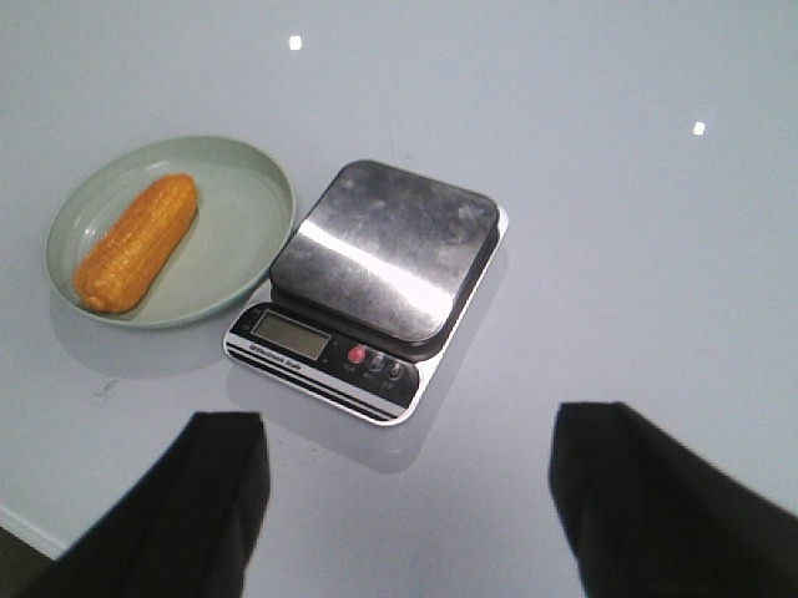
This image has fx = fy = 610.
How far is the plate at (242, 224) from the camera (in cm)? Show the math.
Real size ≈ 19.4 cm
Edges: (56, 290), (284, 176)
Apparent size = sqrt((284 - 56)^2 + (290 - 176)^2) = 255 px
Depth = focal length * real size / apparent size = 610 * 19.4 / 255 = 46.4 cm
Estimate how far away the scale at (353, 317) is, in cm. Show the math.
Real size ≈ 13.9 cm
Edges: (288, 243), (455, 327)
Apparent size = sqrt((455 - 288)^2 + (327 - 243)^2) = 187 px
Depth = focal length * real size / apparent size = 610 * 13.9 / 187 = 45.3 cm
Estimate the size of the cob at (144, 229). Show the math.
Real size ≈ 13.2 cm
Edges: (92, 309), (182, 174)
Apparent size = sqrt((182 - 92)^2 + (309 - 174)^2) = 162 px
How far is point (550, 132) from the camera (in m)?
0.57
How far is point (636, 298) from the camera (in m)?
0.46
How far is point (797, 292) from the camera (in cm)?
45.1
